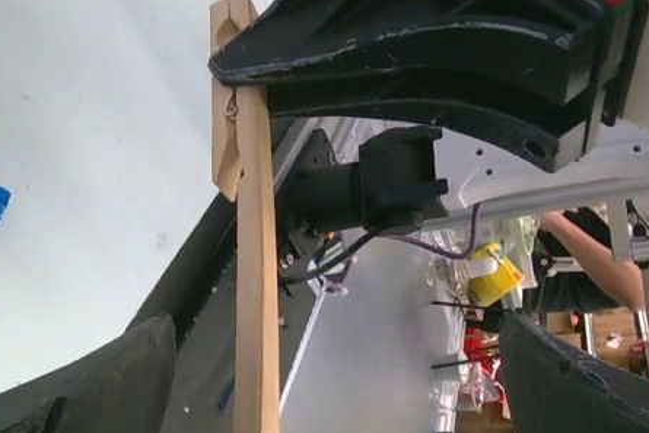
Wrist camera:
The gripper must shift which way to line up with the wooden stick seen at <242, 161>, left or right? Left, no doubt.
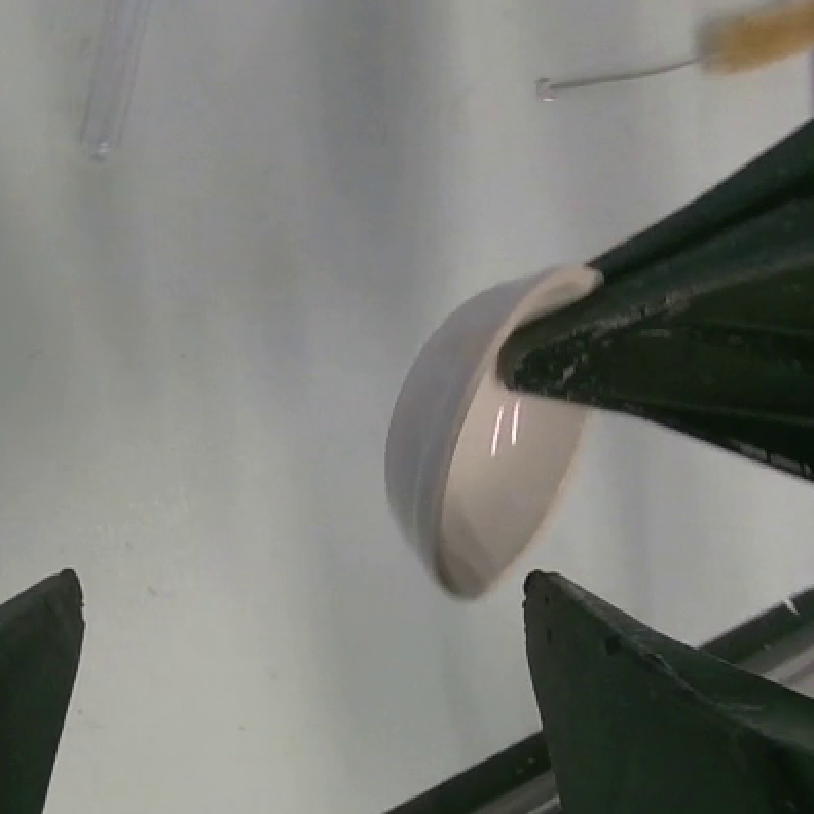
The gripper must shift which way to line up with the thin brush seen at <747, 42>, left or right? Right, no doubt.
